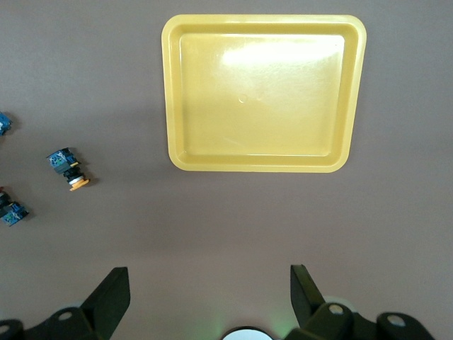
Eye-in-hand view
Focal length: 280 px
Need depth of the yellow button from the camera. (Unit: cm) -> Around 52.4 cm.
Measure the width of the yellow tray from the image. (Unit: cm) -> Around 33.1 cm.
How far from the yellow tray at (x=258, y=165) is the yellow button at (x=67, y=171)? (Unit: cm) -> Around 36.7 cm.
